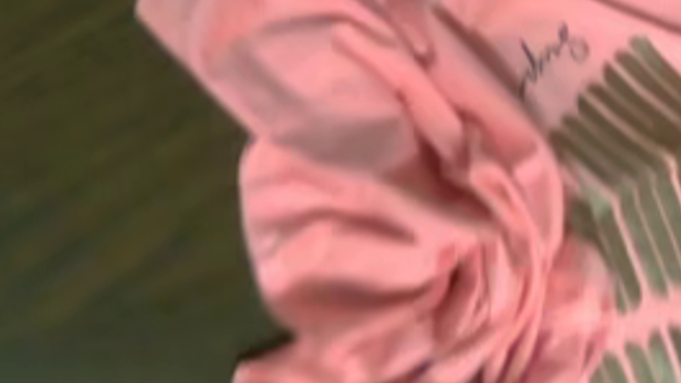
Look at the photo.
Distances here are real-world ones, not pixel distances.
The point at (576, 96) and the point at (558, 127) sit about 0.7 in from each other.
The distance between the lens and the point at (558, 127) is 14.6 in.
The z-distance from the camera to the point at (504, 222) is 13.1 in.
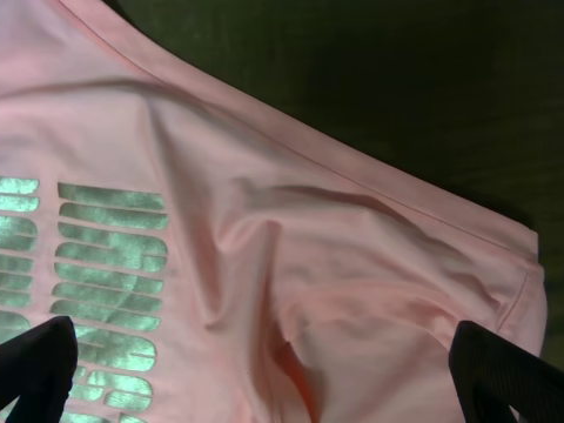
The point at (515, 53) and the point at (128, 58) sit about 7.5 in from each other.
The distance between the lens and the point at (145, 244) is 7.8 in.
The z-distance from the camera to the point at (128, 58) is 7.6 in.
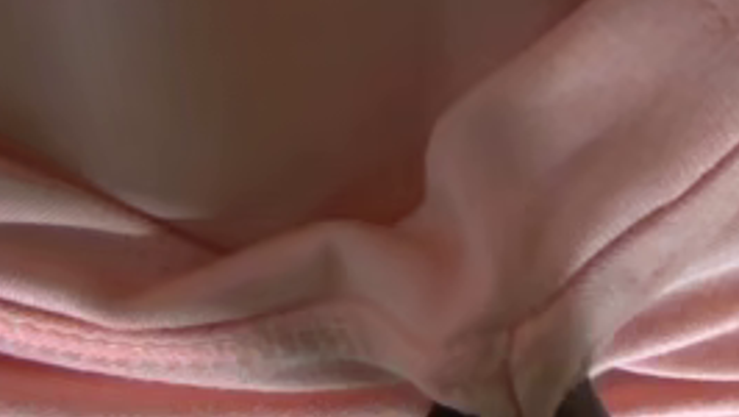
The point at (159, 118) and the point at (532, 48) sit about 1.3 in from each other.
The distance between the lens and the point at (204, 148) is 3.4 in.
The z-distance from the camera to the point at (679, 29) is 2.9 in.
